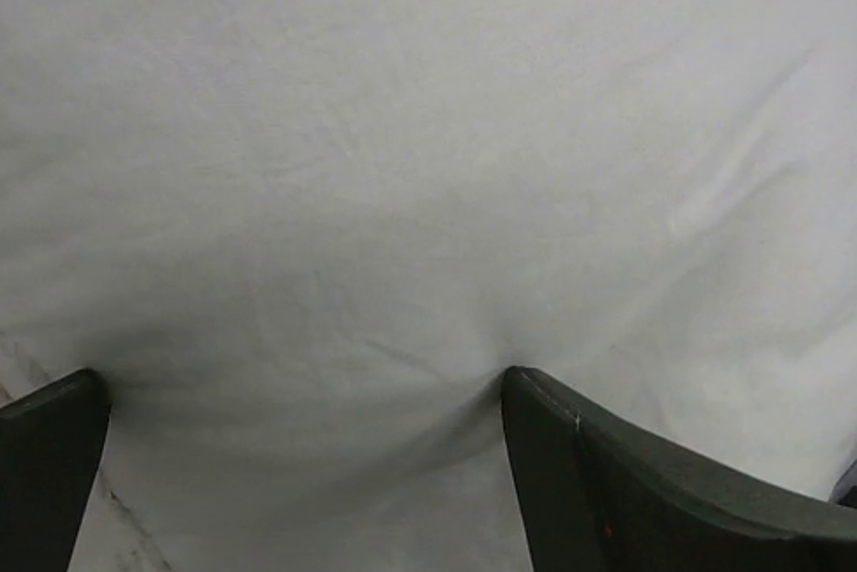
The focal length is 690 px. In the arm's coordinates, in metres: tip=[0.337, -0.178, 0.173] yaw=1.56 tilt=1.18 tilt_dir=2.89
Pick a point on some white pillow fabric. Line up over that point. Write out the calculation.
White pillow fabric: pixel (315, 146)
Where the gripper would land: (302, 383)
Gap right in the image: about -0.010 m
Gap up in the image: about 0.042 m
Image right, in the arm's axes = (cos(yaw), sin(yaw)) = (cos(1.56), sin(1.56)) = (0.011, 1.000)
Image up, in the arm's axes = (-sin(yaw), cos(yaw)) = (-1.000, 0.011)
Move = gap right * image right + gap up * image up = -0.010 * (0.011, 1.000) + 0.042 * (-1.000, 0.011) = (-0.042, -0.010) m
Target = tip + move = (0.337, -0.178) + (-0.042, -0.010) = (0.295, -0.188) m
Distance to move = sqrt((-0.042)^2 + (-0.010)^2) = 0.043 m
Lined up before moving (within 0.02 m)? 0.043 >= 0.02, so no
